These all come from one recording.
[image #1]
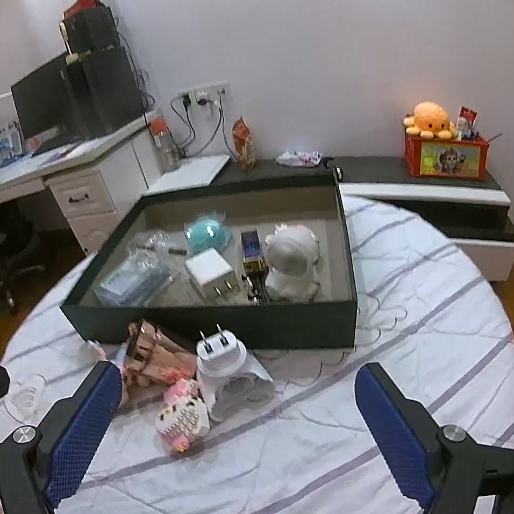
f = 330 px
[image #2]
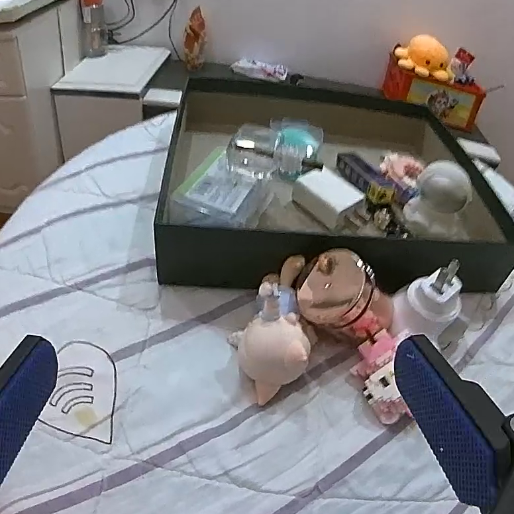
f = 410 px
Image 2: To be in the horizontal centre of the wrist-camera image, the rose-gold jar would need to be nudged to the left.
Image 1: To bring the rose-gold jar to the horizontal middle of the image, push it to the right.
